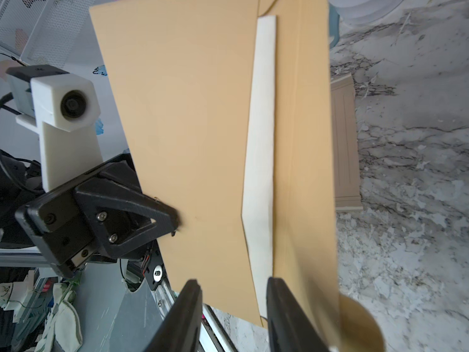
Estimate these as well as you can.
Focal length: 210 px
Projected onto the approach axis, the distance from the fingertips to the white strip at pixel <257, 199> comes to 3.5 cm.
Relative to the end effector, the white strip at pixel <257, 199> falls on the right.
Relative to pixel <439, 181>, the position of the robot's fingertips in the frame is lower.
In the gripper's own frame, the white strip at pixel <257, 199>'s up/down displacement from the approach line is 2.4 cm up.
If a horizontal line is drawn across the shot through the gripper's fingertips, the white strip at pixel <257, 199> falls above it.
